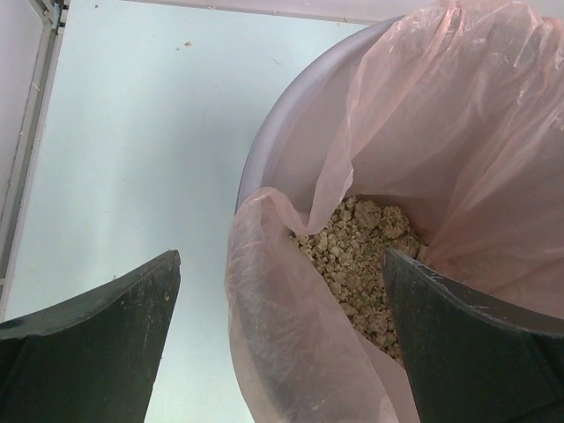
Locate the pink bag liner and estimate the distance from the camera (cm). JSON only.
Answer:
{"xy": [291, 345], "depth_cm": 11.3}

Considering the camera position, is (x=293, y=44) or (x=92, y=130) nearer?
(x=92, y=130)

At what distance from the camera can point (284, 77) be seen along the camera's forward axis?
44.1 centimetres

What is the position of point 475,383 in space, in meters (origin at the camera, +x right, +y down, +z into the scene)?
(0.044, 0.039, 0.078)

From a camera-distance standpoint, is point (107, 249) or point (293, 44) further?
point (293, 44)

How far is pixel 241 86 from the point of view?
0.431 metres

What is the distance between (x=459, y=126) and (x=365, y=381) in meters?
0.163

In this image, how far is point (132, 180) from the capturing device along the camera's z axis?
385 mm

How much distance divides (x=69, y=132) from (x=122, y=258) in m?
0.166

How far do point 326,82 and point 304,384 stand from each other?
0.388 ft

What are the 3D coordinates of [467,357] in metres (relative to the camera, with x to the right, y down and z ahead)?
(0.044, 0.034, 0.081)

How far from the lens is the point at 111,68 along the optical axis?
0.423 m

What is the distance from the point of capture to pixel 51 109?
402mm

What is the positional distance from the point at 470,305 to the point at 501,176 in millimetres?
161

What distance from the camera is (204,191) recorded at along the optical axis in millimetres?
387

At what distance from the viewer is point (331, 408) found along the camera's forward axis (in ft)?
0.349

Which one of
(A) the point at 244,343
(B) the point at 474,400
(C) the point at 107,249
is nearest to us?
(B) the point at 474,400

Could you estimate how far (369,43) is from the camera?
0.149m
